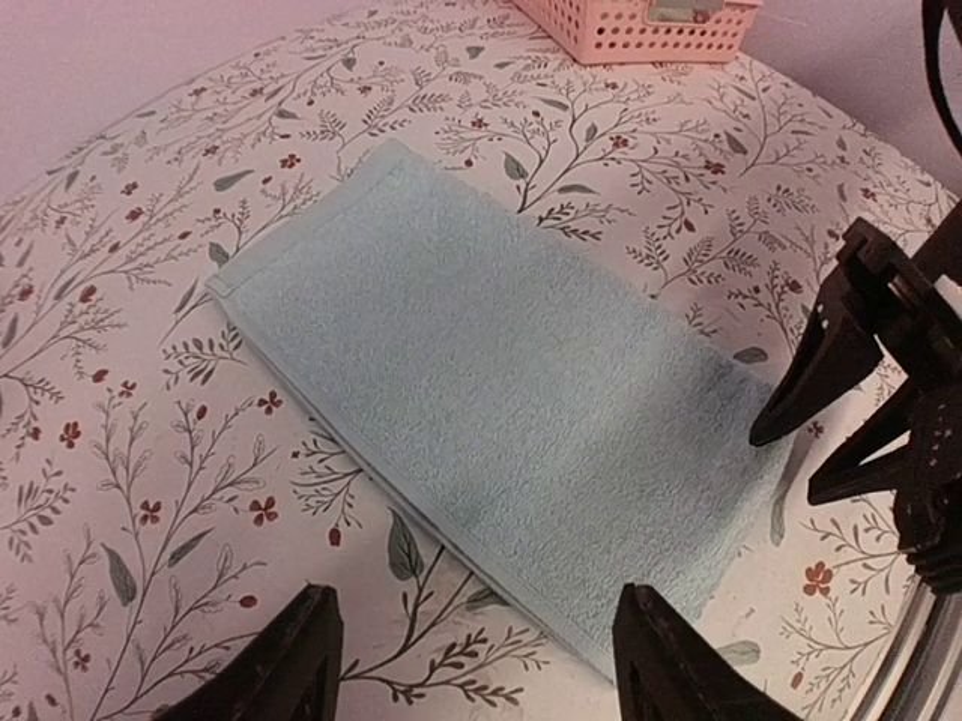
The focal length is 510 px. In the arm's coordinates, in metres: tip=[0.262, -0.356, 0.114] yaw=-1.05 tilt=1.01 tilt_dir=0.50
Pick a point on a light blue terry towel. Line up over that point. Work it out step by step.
Light blue terry towel: pixel (556, 427)
Going straight down, the gripper lands at: (469, 627)
Error right in the picture ≈ 0.040 m
Error up in the picture ≈ 0.089 m
Picture right, in the arm's axes = (cos(yaw), sin(yaw)) = (cos(-1.05), sin(-1.05)) = (0.498, -0.867)
Picture up, in the arm's axes = (-sin(yaw), cos(yaw)) = (0.867, 0.498)
Move = error right × picture right + error up × picture up = 0.040 × (0.498, -0.867) + 0.089 × (0.867, 0.498) = (0.097, 0.010) m
Target = tip + move = (0.262, -0.356) + (0.097, 0.010) = (0.359, -0.346) m
Length of the move = √(0.097² + 0.010²) = 0.098 m
Lined up to begin with (within 0.02 m)? 0.098 ≥ 0.02, so no
